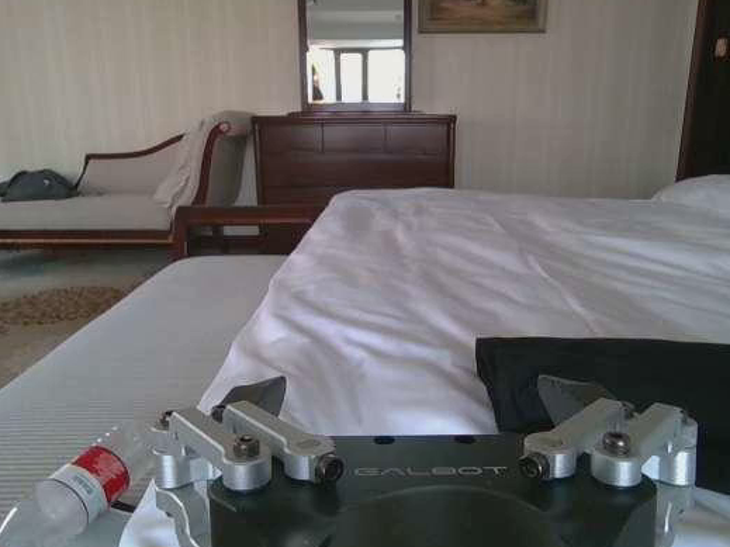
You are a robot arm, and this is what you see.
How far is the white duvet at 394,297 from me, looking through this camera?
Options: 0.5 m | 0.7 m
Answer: 0.7 m
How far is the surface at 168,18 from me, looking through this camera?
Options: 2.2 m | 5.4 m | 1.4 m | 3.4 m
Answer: 3.4 m
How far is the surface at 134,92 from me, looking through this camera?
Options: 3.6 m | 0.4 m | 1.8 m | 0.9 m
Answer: 3.6 m
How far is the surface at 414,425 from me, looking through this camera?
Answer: 0.4 m
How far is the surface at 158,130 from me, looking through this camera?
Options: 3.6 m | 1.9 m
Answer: 3.6 m
